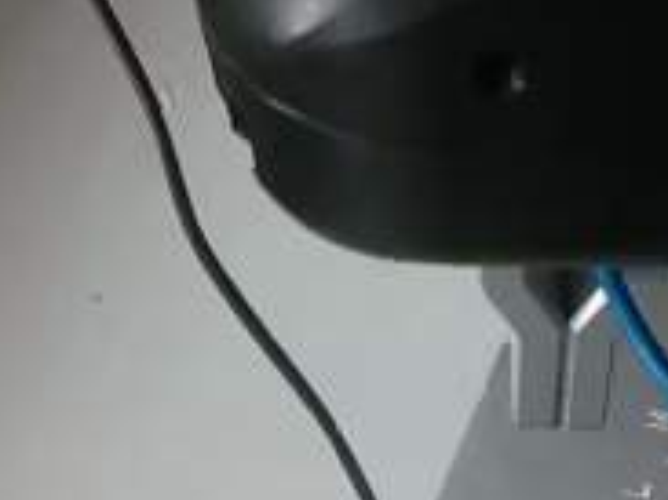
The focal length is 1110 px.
Depth comparison of point x=560, y=468 and point x=38, y=293: the farther is point x=38, y=293.
The z-distance from the camera to point x=20, y=136 is 1.7 meters.
Straight-line distance, point x=38, y=293 to point x=20, y=136: 0.3 meters.
Measured from the camera, point x=366, y=319 is 1.3 meters away.
